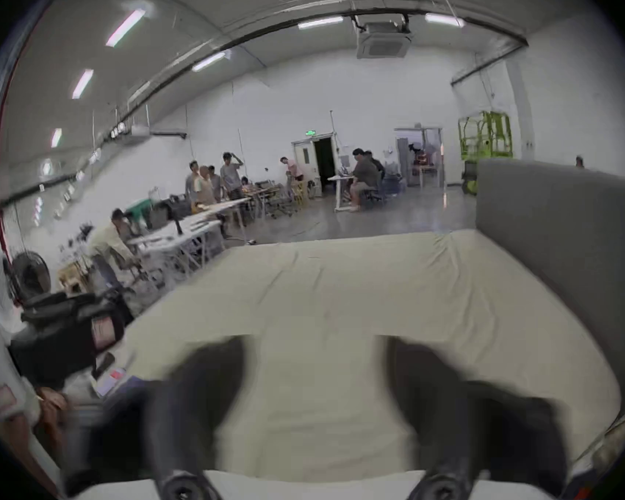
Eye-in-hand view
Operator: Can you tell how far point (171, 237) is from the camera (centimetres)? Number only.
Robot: 141.0
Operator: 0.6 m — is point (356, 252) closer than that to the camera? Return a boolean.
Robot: False
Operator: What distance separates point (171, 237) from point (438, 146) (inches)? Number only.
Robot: 306.6
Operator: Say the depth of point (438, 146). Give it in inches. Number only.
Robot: 227.1
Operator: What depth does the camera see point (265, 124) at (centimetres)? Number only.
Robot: 655.2
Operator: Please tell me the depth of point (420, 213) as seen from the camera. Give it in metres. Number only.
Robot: 3.652
